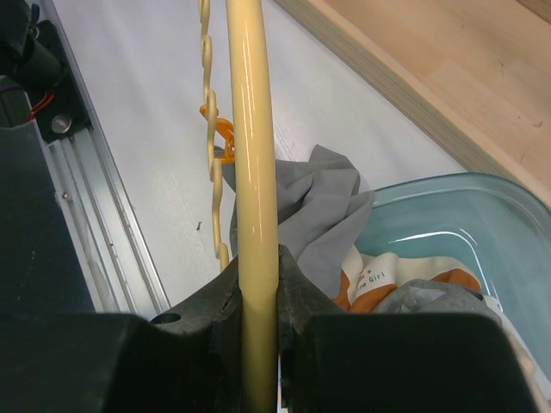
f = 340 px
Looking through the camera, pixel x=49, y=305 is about 43 cm away.
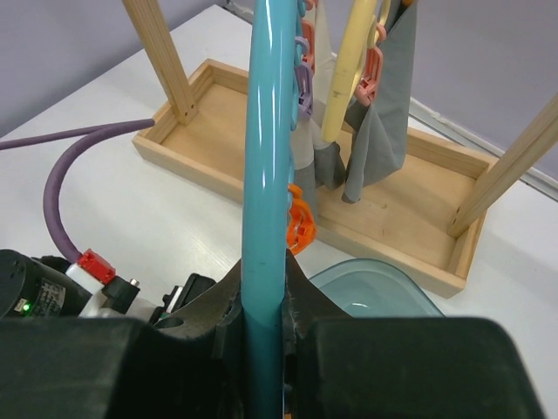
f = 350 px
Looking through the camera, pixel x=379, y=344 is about 3 cm away.
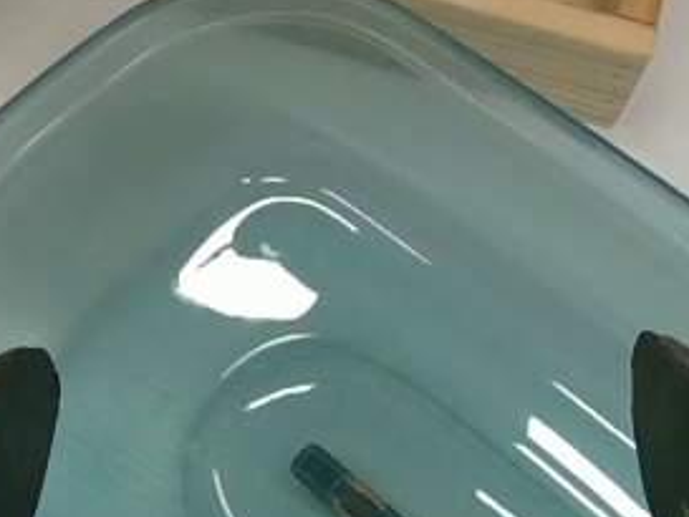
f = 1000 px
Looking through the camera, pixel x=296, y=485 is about 35 cm away.
